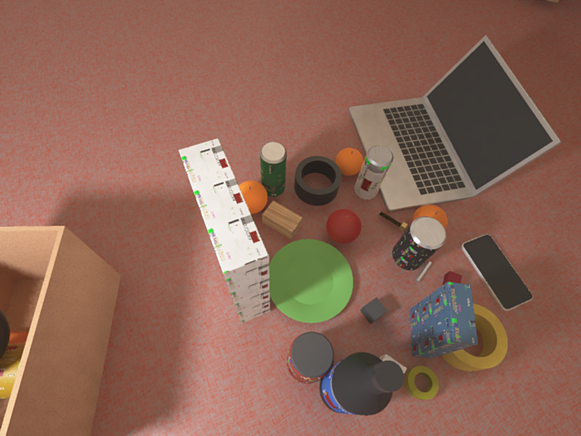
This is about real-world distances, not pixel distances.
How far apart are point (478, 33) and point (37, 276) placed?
4.372ft

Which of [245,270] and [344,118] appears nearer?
[245,270]

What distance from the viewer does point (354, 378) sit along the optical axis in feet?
1.452

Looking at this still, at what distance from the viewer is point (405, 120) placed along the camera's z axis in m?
0.923

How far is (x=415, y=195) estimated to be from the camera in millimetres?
821

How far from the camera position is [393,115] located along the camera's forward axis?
3.049 ft

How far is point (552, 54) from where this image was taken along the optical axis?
1090 mm

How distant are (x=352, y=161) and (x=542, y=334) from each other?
505 mm

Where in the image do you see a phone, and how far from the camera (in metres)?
(497, 272), 0.747 metres

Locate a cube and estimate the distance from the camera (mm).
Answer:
(373, 310), 675 mm

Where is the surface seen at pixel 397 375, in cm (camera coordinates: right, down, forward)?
(11.1, 16.2, 37.5)

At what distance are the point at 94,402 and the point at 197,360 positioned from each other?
175 mm

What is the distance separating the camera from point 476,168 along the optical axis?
828mm

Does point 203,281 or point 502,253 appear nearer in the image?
point 203,281

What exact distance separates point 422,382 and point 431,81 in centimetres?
78.5

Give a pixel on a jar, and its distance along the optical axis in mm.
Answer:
[310, 357], 554 mm

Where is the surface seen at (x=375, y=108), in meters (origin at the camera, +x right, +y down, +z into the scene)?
(0.219, -0.283, 0.939)

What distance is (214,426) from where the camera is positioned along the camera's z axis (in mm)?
606

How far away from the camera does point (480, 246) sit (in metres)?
0.773

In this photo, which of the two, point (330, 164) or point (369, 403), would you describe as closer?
point (369, 403)

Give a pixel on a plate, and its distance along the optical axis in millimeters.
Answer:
(310, 280), 726 millimeters
